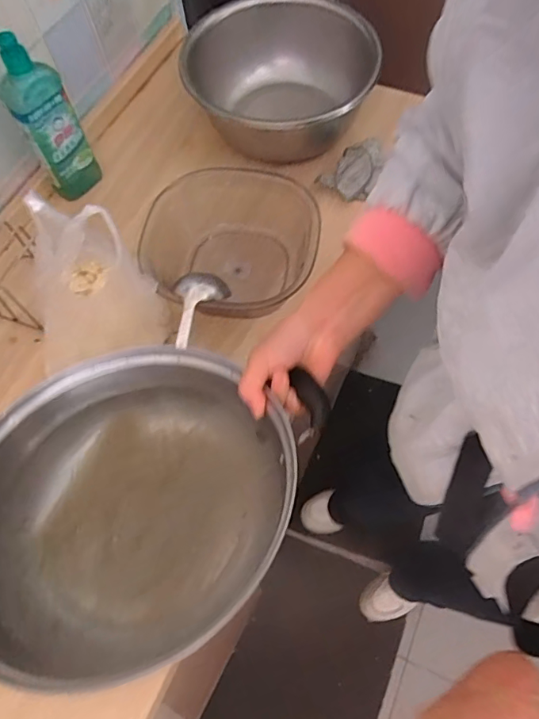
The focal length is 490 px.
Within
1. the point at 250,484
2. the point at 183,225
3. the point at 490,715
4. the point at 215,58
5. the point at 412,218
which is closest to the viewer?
the point at 490,715

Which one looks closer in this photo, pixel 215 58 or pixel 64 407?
pixel 64 407

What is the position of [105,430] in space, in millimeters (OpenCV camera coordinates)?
(-152, 68, 460)

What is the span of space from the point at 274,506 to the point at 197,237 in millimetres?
429

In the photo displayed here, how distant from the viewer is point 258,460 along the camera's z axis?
422 mm

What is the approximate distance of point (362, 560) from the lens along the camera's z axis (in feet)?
3.65

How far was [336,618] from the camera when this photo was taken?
3.540 ft

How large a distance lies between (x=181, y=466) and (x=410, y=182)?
0.29 m

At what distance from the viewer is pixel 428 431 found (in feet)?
1.41

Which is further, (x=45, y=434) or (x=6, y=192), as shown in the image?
(x=6, y=192)

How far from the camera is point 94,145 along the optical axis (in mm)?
784

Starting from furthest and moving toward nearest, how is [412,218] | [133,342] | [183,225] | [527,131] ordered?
[183,225]
[133,342]
[412,218]
[527,131]

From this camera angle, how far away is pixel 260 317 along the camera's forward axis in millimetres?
644

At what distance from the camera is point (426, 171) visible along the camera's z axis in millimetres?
363

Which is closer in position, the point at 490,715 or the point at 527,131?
the point at 527,131

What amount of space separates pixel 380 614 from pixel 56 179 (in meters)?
1.03

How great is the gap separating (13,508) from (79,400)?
4.18 inches

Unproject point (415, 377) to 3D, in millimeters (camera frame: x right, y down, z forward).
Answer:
(139, 19, 454)

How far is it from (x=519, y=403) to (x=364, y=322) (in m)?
0.18

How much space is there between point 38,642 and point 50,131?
0.59 m

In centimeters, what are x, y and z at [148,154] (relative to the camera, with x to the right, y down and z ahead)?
(-18.5, -31.4, 80.0)

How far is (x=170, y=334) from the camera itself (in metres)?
0.64

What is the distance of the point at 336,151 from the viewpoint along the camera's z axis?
0.78 meters
